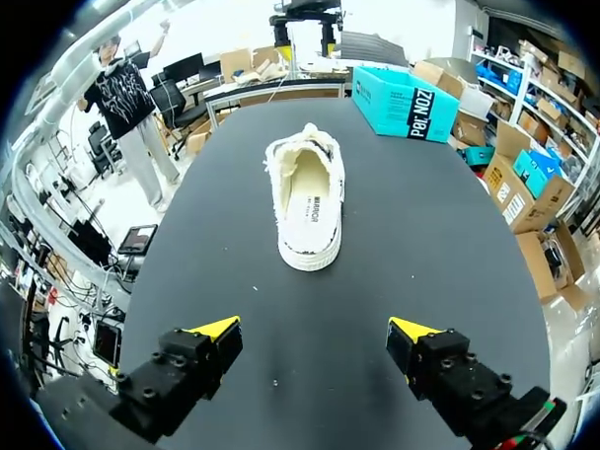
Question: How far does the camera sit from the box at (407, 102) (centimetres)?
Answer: It's about 38.3 centimetres away.

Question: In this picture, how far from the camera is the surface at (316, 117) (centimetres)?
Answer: That's 56.0 centimetres.

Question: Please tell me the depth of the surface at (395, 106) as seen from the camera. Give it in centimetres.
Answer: It's roughly 39.7 centimetres from the lens.

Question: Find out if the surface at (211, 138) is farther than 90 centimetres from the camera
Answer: No.

